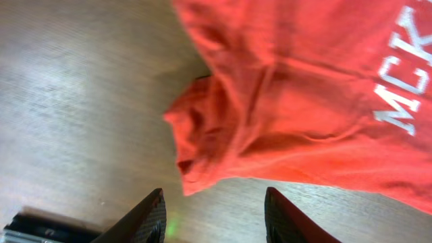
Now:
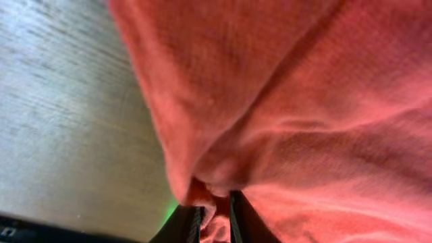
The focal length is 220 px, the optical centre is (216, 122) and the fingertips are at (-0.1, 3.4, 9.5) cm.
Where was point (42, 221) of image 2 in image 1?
[73, 221]
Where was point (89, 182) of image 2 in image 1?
[109, 157]
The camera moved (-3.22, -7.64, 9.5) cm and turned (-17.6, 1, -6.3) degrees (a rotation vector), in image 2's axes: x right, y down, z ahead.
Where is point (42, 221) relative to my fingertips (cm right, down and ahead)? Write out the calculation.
Same point in image 1: (73, 221)
Lens distortion: small
With the camera's turn undone = (73, 221) rotated by (17.6, -1, 6.3) degrees = (72, 133)
Shift in y = 133 − 221 = -88 px
Pixels from centre = 133 − 122 = 11 px
Depth = (focal length × move down − pixels from centre × move ahead) / shift = (220 × (-7.64) − 11 × 9.5) / (-88) = (-1680.8 − 104.5) / (-88) = -1785.3 / (-88) = 20.3 cm
Right of the camera ≈ -16.4 cm
Down from the camera ≈ 9.3 cm
Offset = (right, down, depth) − fingertips = (-16.4, 9.3, 20.3) − (-0.1, 3.4, 9.5) = (-16.3, 5.9, 10.8) cm
Would the fingertips close on that exact spot? no
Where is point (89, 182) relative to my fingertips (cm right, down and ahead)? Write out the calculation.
Same point in image 1: (109, 157)
Lens distortion: small
With the camera's turn undone = (109, 157) rotated by (17.6, -1, 6.3) degrees = (104, 77)
Shift in y = 77 − 182 = -105 px
Pixels from centre = 77 − 122 = -45 px
Depth = (focal length × move down − pixels from centre × move ahead) / shift = (220 × (-7.64) − (-45) × 9.5) / (-105) = (-1680.8 − (-427.5)) / (-105) = -1253.3 / (-105) = 11.9 cm
Right of the camera = (x − centre x) × depth / focal length = (89 − 216) × 11.9 / 220 = -6.9 cm
Down from the camera = (y − centre y) × depth / focal length = (182 − 122) × 11.9 / 220 = 3.2 cm
Offset = (right, down, depth) − fingertips = (-6.9, 3.2, 11.9) − (-0.1, 3.4, 9.5) = (-6.8, -0.2, 2.4) cm
Would the fingertips close on that exact spot? no
